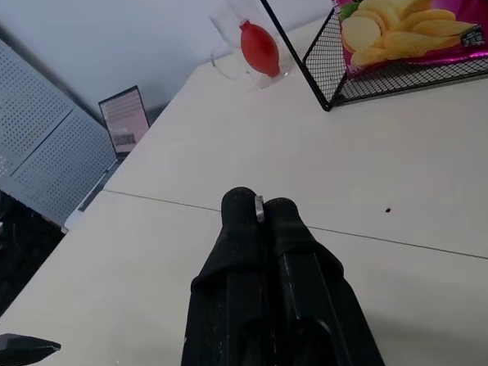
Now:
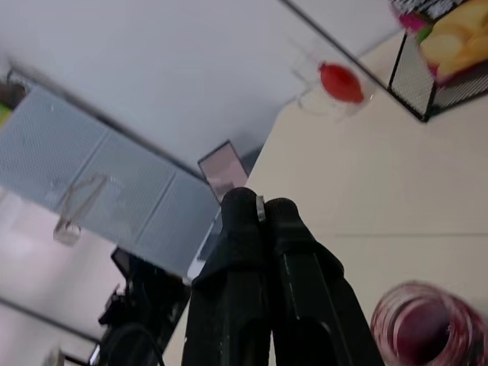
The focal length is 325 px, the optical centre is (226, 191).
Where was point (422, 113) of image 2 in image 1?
[328, 101]
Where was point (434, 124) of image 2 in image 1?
[337, 115]
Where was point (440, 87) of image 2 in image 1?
[350, 78]
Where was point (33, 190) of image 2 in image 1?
out of view
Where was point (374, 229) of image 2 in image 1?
hidden
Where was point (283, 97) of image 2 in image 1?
[203, 52]
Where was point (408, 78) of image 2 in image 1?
[323, 59]
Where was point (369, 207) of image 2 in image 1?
[255, 186]
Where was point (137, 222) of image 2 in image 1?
[13, 155]
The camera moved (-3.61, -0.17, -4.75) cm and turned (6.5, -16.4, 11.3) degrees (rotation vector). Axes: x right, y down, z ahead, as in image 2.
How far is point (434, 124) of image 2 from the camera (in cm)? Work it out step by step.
In image 1: (337, 115)
Lens distortion: small
Corrected for the turn = (337, 115) rotated by (-6.5, 16.4, -11.3) degrees = (434, 112)
Shift in y = 112 - 124 = -12 px
Pixels from centre = 112 - 191 = -79 px
Depth = (focal length × move down - pixels from centre × move ahead) / shift = (325 × (-0.17) - (-79) × (-4.75)) / (-12) = (-55.25 - 375.25) / (-12) = -430.5 / (-12) = 35.9 cm
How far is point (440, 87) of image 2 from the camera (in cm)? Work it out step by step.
In image 1: (350, 78)
Lens distortion: small
Corrected for the turn = (350, 78) rotated by (-6.5, 16.4, -11.3) degrees = (439, 70)
Shift in y = 70 - 87 = -17 px
Pixels from centre = 70 - 191 = -121 px
Depth = (focal length × move down - pixels from centre × move ahead) / shift = (325 × (-0.17) - (-121) × (-4.75)) / (-17) = (-55.25 - 574.75) / (-17) = -630 / (-17) = 37.1 cm
